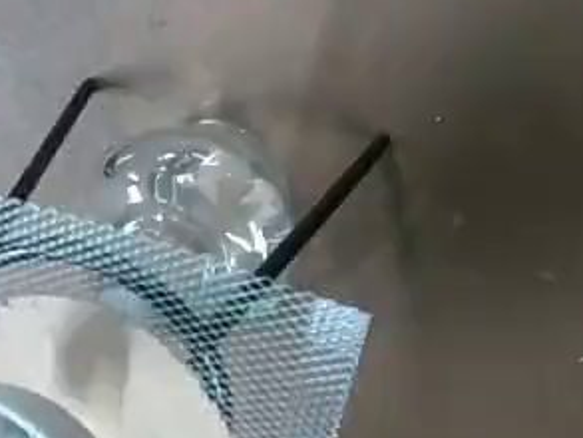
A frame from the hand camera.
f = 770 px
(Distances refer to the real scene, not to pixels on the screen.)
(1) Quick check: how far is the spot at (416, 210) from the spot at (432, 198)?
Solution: Straight line: 0.007 m.
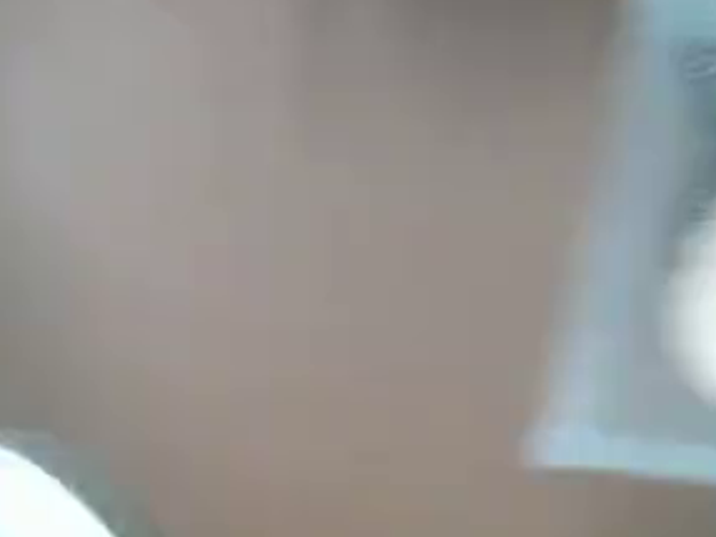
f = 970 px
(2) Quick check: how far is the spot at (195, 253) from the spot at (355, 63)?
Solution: Straight line: 0.116 m.
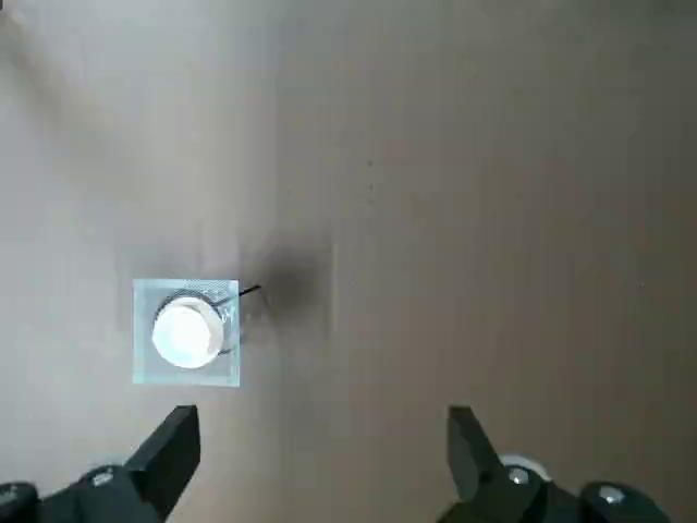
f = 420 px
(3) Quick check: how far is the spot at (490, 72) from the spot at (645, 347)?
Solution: Straight line: 0.463 m.
